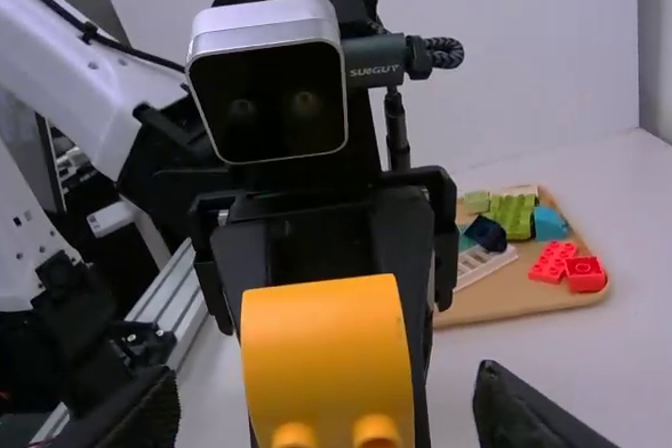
the board at (503, 302) forward distance from tips along the gripper's pointing direction: 320 mm.
fingertips to the block at (325, 345): 15 mm.
hand lateral shift for the board at (503, 302): 190 mm right.
